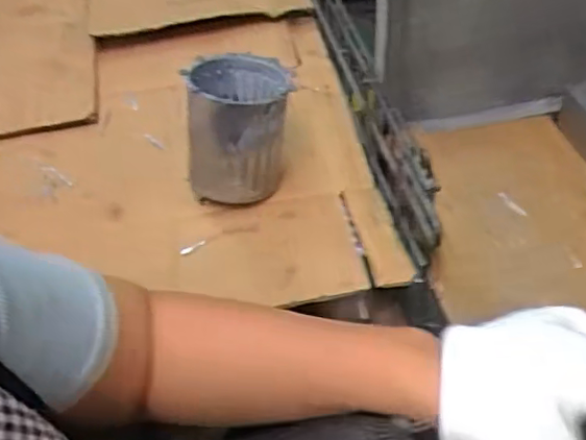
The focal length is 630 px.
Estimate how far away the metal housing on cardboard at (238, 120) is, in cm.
59.7
